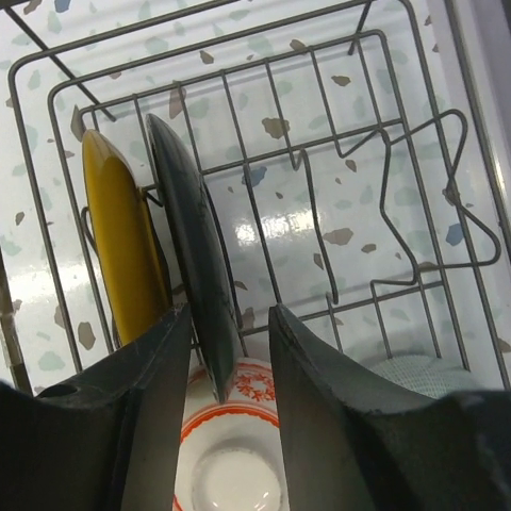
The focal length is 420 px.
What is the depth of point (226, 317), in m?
0.172
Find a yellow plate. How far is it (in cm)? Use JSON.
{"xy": [121, 249], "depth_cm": 15.6}
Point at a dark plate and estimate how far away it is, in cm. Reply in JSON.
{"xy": [191, 244], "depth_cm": 15.5}
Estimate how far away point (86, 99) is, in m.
0.303
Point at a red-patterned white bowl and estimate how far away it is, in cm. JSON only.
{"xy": [235, 447], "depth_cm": 22.0}
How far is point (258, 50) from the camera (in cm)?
29.6
